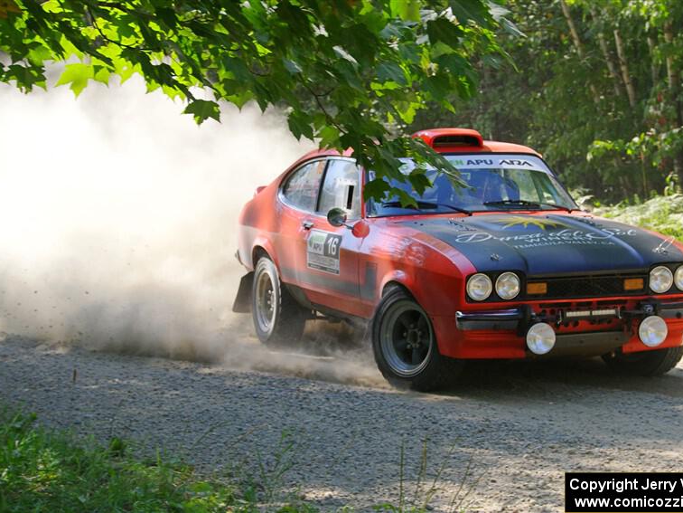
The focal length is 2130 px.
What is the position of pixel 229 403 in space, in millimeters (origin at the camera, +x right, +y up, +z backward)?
(-711, -938, -13541)

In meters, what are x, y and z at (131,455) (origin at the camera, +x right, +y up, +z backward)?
(-1.08, -1.03, -10.98)

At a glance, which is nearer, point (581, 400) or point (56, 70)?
point (581, 400)

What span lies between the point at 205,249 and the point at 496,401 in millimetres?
11927

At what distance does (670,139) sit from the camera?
3367 cm

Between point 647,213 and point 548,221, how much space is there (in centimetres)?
1631

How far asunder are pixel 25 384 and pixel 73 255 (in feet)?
33.8

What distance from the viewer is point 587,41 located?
41.7 m

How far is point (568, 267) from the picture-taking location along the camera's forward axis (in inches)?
565

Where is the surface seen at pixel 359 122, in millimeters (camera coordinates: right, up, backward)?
(75, 567, -9015)

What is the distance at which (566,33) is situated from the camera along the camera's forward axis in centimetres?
4230

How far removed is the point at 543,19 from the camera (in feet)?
140

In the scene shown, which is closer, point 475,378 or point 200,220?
point 475,378

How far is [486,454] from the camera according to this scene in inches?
446

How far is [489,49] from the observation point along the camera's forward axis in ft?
31.3

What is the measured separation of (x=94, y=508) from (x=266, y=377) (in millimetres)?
6266

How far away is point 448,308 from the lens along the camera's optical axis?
14.3m

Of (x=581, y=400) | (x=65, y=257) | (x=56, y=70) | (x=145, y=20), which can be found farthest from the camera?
(x=56, y=70)

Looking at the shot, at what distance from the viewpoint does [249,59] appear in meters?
9.07

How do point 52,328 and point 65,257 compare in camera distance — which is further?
point 65,257

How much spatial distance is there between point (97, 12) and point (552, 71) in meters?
34.9

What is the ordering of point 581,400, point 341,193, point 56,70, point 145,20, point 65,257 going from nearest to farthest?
point 145,20 → point 581,400 → point 341,193 → point 65,257 → point 56,70

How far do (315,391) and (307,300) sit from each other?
3967 millimetres
